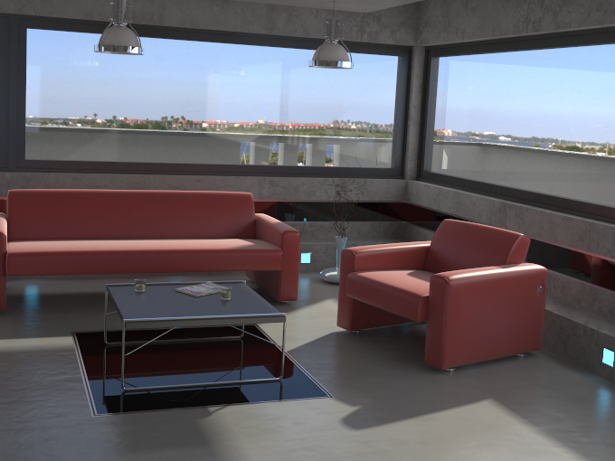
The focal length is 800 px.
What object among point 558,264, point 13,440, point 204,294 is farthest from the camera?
point 558,264

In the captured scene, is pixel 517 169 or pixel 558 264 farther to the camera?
pixel 517 169

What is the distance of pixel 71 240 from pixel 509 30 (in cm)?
428

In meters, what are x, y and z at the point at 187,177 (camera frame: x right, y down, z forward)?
(-1.23, -0.54, 8.18)

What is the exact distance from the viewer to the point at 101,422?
4322 millimetres

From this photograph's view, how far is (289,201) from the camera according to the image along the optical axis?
8.62 meters

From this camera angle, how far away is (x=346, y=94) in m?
8.80

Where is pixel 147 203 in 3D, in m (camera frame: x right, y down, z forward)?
(-1.45, -0.24, 7.27)

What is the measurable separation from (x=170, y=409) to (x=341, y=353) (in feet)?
5.16

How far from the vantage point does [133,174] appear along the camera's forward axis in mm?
8056

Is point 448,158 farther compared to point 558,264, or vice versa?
point 448,158

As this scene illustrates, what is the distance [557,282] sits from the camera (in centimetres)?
663

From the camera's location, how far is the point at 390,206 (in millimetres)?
9042

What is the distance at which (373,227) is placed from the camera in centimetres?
902

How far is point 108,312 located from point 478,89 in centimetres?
420

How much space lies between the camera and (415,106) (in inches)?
352

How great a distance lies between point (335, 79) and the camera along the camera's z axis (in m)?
8.72

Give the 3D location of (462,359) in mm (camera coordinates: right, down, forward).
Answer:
(1047, 869, 5494)

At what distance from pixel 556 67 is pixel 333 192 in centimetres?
282

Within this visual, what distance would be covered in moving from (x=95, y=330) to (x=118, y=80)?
2.98 metres

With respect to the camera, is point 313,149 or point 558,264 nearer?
point 558,264

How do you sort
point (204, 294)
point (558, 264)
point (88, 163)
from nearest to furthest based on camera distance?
point (204, 294), point (558, 264), point (88, 163)

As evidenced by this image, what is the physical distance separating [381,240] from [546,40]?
293cm
